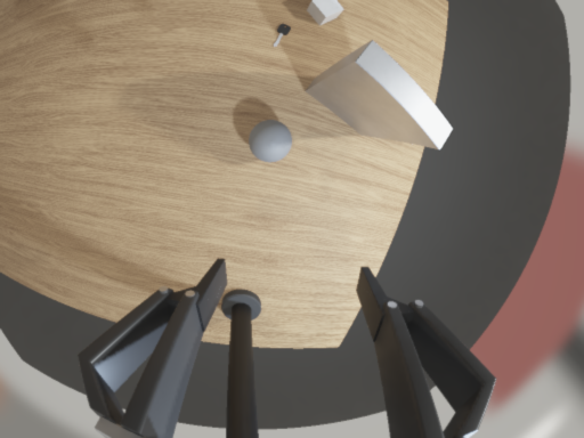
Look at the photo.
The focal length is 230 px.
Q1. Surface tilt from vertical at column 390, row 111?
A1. 0 degrees

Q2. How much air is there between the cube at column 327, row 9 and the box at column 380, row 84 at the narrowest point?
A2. 104 mm

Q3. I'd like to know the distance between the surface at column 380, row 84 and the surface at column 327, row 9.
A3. 232 mm

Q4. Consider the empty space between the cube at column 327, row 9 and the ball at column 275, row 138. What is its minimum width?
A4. 197 mm

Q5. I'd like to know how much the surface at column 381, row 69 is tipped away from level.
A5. 0 degrees

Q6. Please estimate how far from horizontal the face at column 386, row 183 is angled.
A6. 0 degrees

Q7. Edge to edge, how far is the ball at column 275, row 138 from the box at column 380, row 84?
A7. 70 mm

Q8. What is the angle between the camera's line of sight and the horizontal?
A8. 66 degrees

